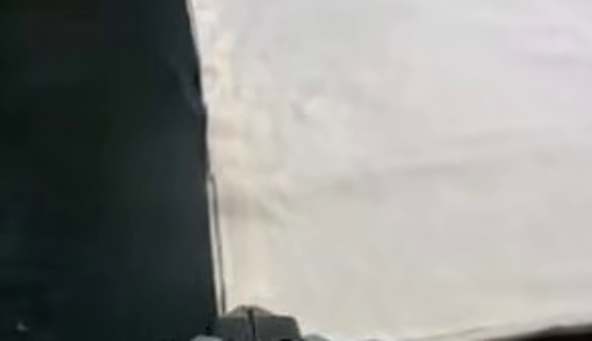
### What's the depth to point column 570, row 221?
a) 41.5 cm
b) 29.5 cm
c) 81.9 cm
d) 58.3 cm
b

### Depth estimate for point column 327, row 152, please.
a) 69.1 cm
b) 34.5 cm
b

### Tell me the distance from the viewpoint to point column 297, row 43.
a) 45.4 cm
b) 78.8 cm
a

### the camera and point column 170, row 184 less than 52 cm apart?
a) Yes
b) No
a

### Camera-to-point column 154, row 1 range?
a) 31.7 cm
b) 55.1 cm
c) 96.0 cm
b

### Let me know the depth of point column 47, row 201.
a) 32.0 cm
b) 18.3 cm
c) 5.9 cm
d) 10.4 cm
a

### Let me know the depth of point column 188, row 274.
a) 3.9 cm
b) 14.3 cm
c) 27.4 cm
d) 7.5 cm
c

